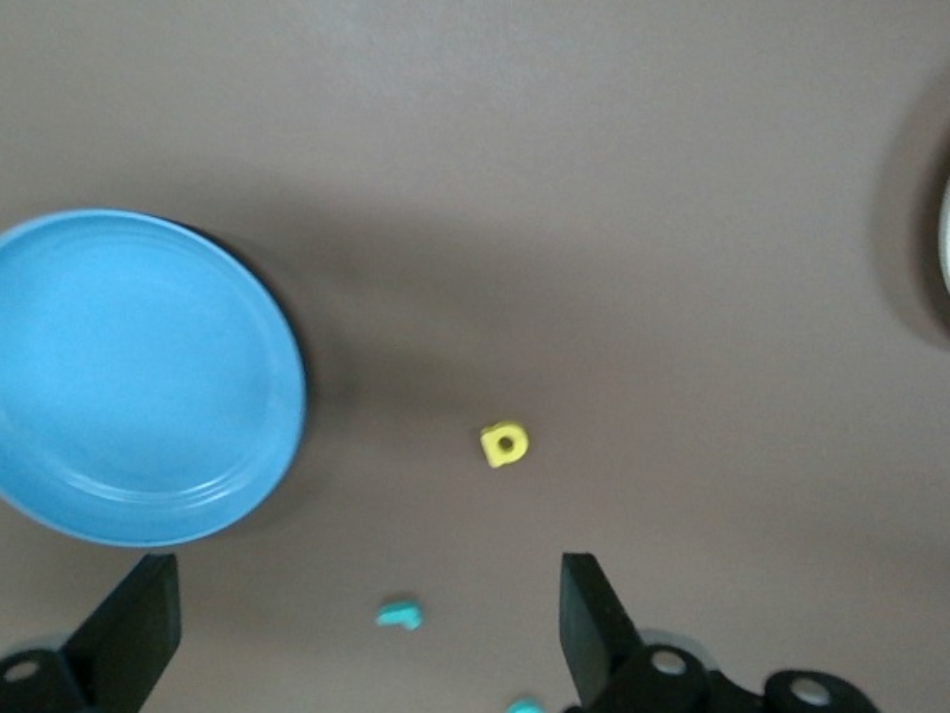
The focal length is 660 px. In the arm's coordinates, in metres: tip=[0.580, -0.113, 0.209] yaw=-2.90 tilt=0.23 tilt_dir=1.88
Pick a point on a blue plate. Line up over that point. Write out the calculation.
Blue plate: at (119, 379)
Where the gripper would land: (386, 305)
Offset right in the image ≈ -0.157 m
Offset up in the image ≈ -0.039 m
Image right, in the arm's axes = (cos(yaw), sin(yaw)) = (cos(-2.90), sin(-2.90)) = (-0.971, -0.239)
Image up, in the arm's axes = (-sin(yaw), cos(yaw)) = (0.239, -0.971)
Move = offset right * image right + offset up * image up = -0.157 * (-0.971, -0.239) + (-0.039) * (0.239, -0.971) = (0.143, 0.075) m
Target = tip + move = (0.580, -0.113) + (0.143, 0.075) = (0.723, -0.038) m
Length of the move = sqrt(0.143^2 + 0.075^2) = 0.161 m
Lined up before the move (within 0.02 m)? 0.161 >= 0.02, so no
